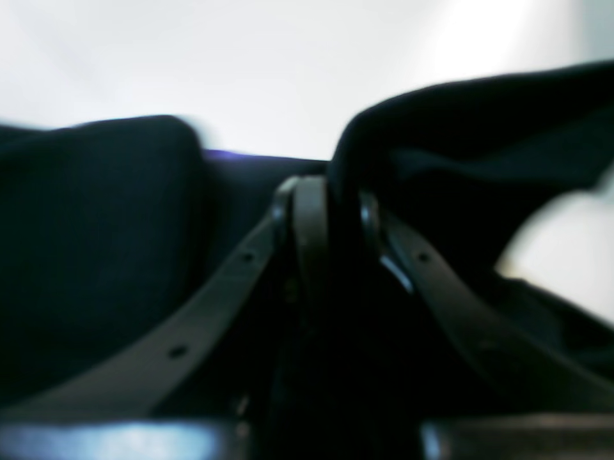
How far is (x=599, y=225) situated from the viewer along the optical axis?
0.786ft

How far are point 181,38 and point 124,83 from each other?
0.192 feet

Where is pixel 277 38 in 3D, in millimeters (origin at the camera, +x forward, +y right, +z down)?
(288, -23, -156)

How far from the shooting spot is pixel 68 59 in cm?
26.6

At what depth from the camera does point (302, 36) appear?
0.291 m

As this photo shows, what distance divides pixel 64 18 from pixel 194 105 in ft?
0.420

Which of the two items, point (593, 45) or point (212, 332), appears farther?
point (593, 45)

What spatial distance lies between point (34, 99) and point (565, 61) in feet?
1.421

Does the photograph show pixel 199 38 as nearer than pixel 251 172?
No

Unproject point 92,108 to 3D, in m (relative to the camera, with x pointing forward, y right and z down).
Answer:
(0.250, -0.144, -0.082)

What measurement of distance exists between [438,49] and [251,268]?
30.1cm

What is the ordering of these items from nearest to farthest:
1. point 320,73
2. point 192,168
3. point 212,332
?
point 212,332 → point 192,168 → point 320,73

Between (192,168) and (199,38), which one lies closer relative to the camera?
(192,168)

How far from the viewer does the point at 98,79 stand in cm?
26.0

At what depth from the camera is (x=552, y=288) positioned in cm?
21.9

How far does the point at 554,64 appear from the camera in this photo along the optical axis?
0.994 feet

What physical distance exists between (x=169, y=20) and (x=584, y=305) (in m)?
0.369

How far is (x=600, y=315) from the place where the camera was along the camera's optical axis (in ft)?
0.700

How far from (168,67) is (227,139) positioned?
0.078 metres

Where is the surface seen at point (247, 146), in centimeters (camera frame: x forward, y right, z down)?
(24.7, -4.0, -5.8)

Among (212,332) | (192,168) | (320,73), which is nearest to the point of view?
(212,332)

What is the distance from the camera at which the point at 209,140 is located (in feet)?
0.808

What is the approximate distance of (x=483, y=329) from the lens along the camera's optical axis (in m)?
0.060
